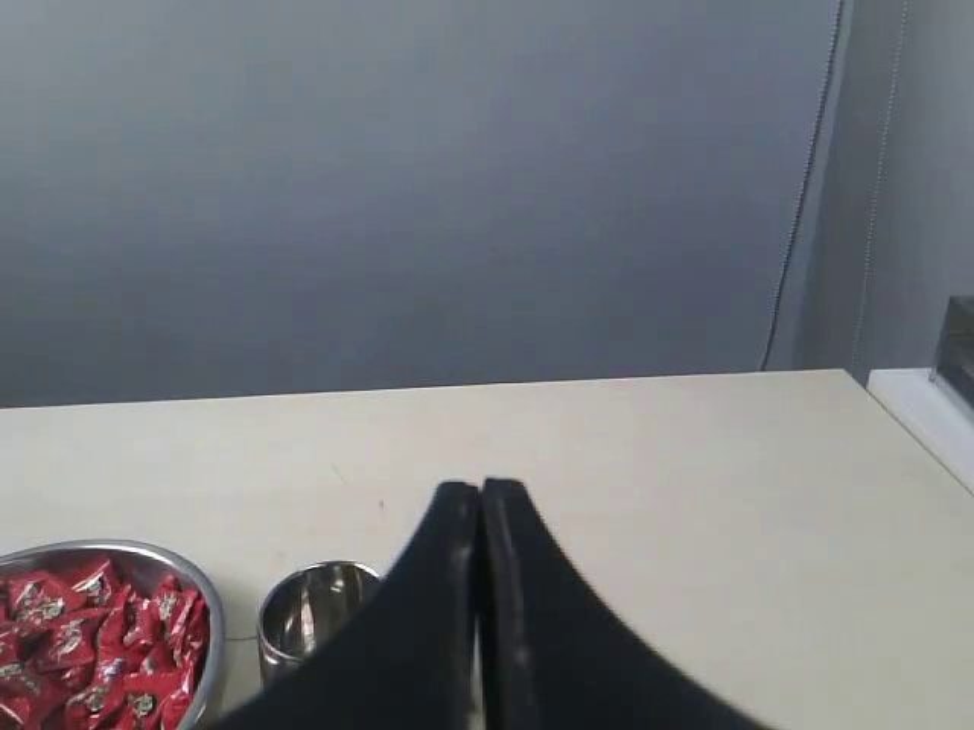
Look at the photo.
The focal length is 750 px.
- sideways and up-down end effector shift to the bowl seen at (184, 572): 0.182 m left, 0.231 m down
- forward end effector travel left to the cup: 0.232 m
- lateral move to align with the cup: 0.093 m left
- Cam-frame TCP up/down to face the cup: down
